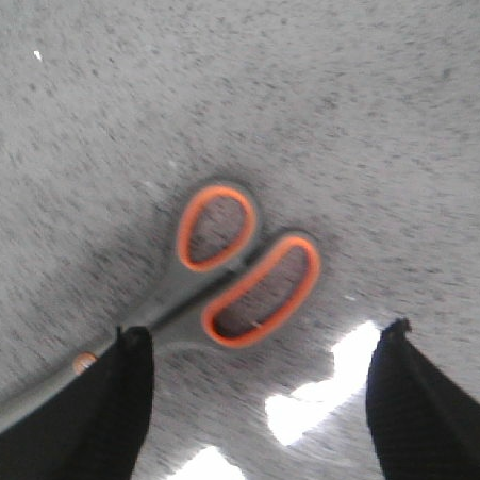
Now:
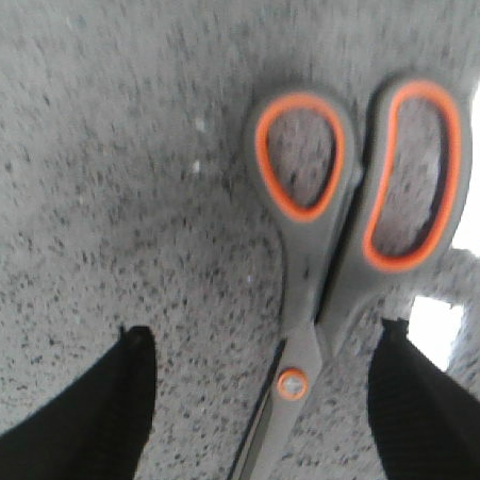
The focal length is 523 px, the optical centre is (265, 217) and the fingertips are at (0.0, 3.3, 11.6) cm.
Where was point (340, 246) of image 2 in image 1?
[191, 302]
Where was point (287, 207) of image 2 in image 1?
[182, 252]
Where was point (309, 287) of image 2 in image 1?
[154, 309]
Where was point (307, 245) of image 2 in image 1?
[172, 283]
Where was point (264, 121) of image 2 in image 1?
[211, 193]
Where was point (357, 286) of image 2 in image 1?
[183, 335]
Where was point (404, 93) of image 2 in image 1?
[298, 241]
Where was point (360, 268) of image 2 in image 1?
[193, 325]
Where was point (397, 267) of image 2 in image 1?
[214, 340]
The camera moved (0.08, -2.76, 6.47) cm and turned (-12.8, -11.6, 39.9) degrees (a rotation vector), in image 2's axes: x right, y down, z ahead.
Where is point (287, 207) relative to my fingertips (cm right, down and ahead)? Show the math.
Same point in image 1: (182, 252)
Lens distortion: small
With the camera's turn undone = (182, 252) rotated by (12.8, 11.6, -39.9) degrees = (283, 153)
Disparity in y = 153 - 207 = -54 px
Pixels from centre = 153 - 217 = -64 px
Depth = (focal length × move down - pixels from centre × move ahead) / disparity = (523 × (-2.76) - (-64) × 6.47) / (-54) = (-1443.48 - (-414.08)) / (-54) = -1029.4 / (-54) = 19.1 cm
Right of the camera = (x - centre x) × depth / focal length = (287 - 265) × 19.1 / 523 = 0.8 cm
Down from the camera = (y - centre y) × depth / focal length = (207 - 217) × 19.1 / 523 = -0.4 cm
Offset = (right, down, depth) - fingertips = (0.8, -0.4, 19.1) - (0.0, 3.3, 11.6) = (0.8, -3.7, 7.5) cm
Would closing now pinch that exact spot? no
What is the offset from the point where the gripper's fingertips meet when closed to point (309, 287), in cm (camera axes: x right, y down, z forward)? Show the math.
Same point in image 1: (154, 309)
Lens distortion: small
With the camera's turn undone = (154, 309) rotated by (12.8, 11.6, -39.9) degrees = (298, 212)
Disparity in y = 212 - 287 = -75 px
Pixels from centre = 212 - 217 = -5 px
Depth = (focal length × move down - pixels from centre × move ahead) / disparity = (523 × (-2.76) - (-5) × 6.47) / (-75) = (-1443.48 - (-32.35)) / (-75) = -1411.13 / (-75) = 18.8 cm
Right of the camera = (x - centre x) × depth / focal length = (309 - 265) × 18.8 / 523 = 1.6 cm
Down from the camera = (y - centre y) × depth / focal length = (287 - 217) × 18.8 / 523 = 2.5 cm
Offset = (right, down, depth) - fingertips = (1.6, 2.5, 18.8) - (0.0, 3.3, 11.6) = (1.6, -0.8, 7.2) cm
Would closing now pinch that exact spot? no
